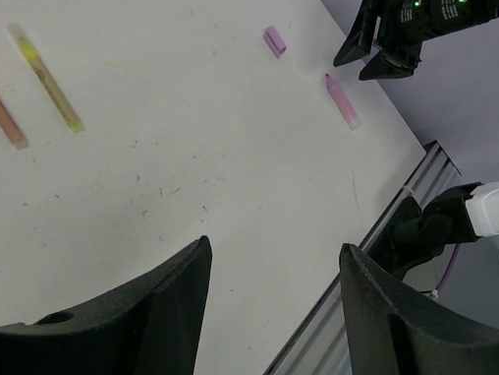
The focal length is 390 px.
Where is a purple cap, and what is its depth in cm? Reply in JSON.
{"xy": [274, 39], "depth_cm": 57.7}
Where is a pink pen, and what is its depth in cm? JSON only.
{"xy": [335, 89], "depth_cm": 64.1}
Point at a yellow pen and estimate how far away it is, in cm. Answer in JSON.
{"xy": [25, 46], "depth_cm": 37.9}
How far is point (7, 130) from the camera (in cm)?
34.6
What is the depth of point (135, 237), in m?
0.386
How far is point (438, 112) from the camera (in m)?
0.754
